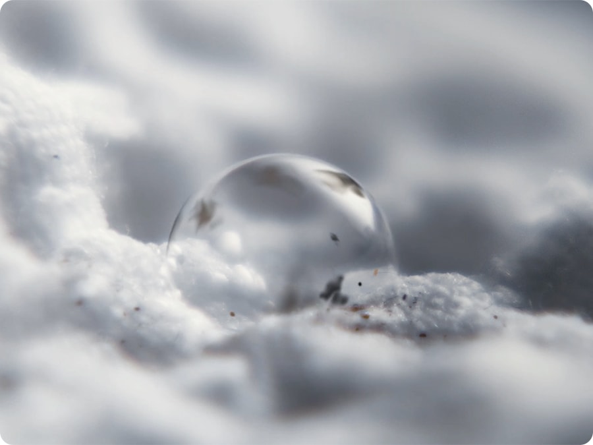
Can the hand, opened 60 millimetres, get around the rounded bubble dome at (288, 225)?
Answer: yes
distance from camera to the rounded bubble dome at (288, 225), in mm? Leave out the unit.
Answer: 131
